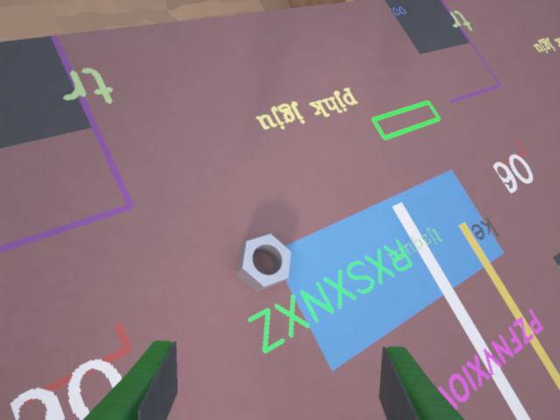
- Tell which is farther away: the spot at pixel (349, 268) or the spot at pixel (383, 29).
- the spot at pixel (383, 29)
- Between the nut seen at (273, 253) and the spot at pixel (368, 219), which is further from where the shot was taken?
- the spot at pixel (368, 219)
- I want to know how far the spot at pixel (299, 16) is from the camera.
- 0.319 m
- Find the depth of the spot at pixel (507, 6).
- 0.446 m
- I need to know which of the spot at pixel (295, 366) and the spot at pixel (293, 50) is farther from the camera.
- the spot at pixel (293, 50)
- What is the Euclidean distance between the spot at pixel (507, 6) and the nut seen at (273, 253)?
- 0.415 m
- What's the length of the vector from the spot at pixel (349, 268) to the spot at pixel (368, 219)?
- 0.039 m
